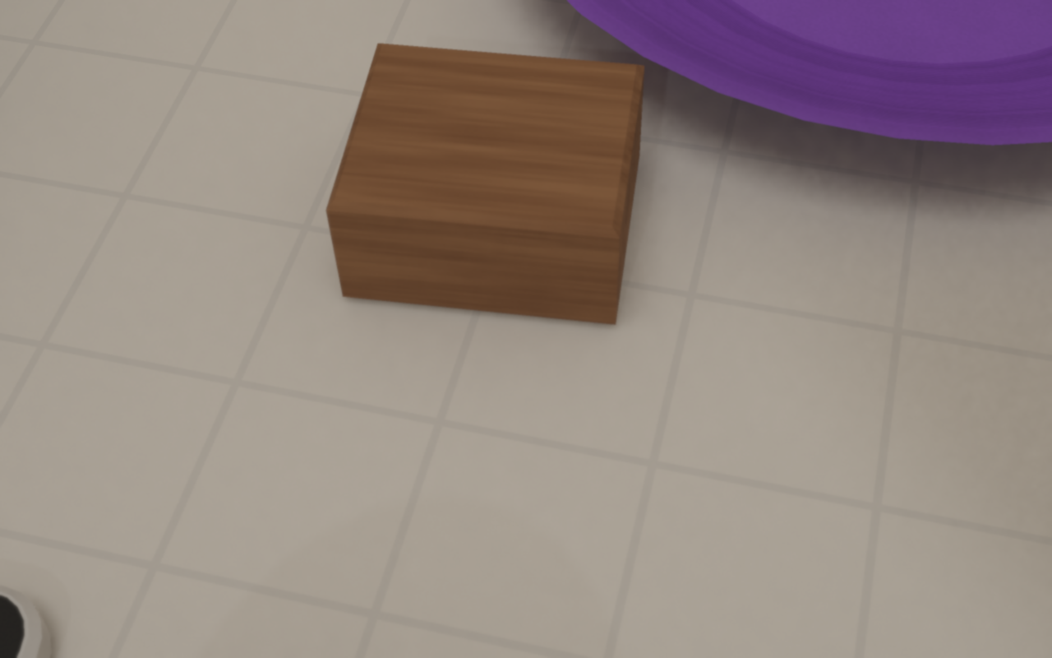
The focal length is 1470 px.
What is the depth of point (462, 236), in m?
0.242
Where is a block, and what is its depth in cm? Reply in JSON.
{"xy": [489, 183], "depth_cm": 24.3}
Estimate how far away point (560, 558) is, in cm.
22.9
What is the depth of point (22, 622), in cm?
21.5
